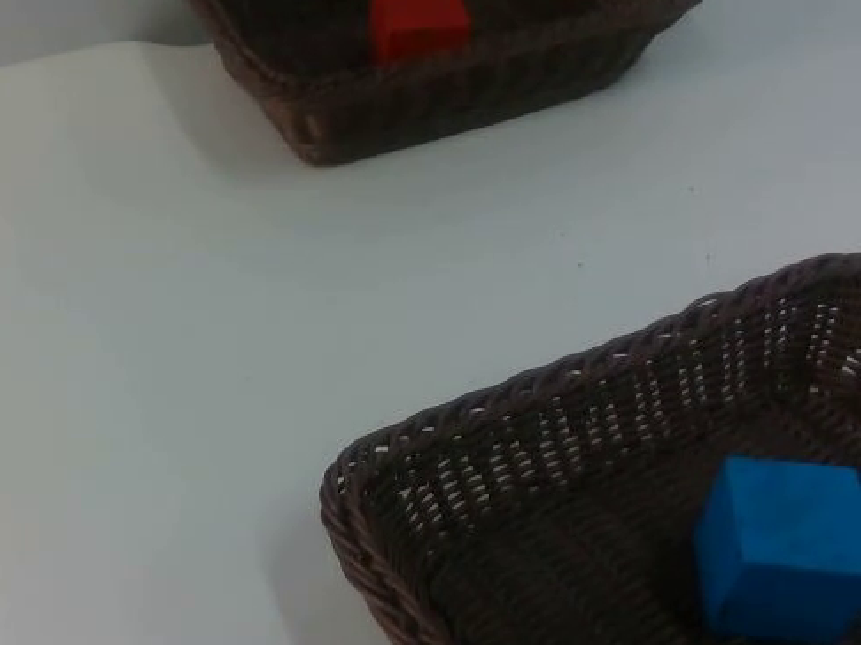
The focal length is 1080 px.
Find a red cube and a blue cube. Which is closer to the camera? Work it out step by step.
Red cube: at (417, 20), depth ≈ 62.8 cm
Blue cube: at (782, 548), depth ≈ 39.6 cm
Depths: 39.6 < 62.8
Closer to the camera: blue cube
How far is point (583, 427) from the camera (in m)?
0.467
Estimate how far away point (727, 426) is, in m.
0.499
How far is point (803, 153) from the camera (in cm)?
65.0
